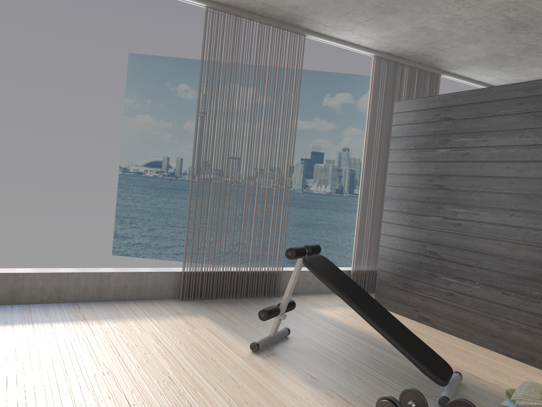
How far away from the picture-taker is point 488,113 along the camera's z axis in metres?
3.93

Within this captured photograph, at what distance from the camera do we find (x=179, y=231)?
34261mm

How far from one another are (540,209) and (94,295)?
3.67m

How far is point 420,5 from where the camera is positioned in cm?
393

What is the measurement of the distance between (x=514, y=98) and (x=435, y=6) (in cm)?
100

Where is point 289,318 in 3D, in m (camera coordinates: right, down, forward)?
(0.16, 1.01, 4.13)

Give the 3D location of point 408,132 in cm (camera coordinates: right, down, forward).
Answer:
(138, -71, 469)

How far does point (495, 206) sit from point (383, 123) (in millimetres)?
1954

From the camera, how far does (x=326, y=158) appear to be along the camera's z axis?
112 ft

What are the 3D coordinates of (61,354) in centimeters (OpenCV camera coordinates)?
(-128, 92, 287)

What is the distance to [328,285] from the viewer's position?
3027mm

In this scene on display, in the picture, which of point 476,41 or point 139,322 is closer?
point 139,322

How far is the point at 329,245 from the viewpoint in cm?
3423

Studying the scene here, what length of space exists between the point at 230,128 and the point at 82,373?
260 centimetres

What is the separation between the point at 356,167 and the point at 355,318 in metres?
30.4

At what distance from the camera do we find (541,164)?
3.51 metres

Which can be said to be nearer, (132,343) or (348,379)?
(348,379)

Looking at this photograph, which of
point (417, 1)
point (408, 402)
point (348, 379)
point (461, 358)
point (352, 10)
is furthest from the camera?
point (352, 10)

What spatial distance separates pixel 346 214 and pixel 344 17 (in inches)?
1192

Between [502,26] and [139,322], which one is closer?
[139,322]

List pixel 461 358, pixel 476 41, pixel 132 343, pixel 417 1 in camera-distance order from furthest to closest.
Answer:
pixel 476 41 > pixel 417 1 > pixel 461 358 > pixel 132 343

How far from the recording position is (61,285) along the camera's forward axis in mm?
3938

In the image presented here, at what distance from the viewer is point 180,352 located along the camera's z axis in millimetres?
3091
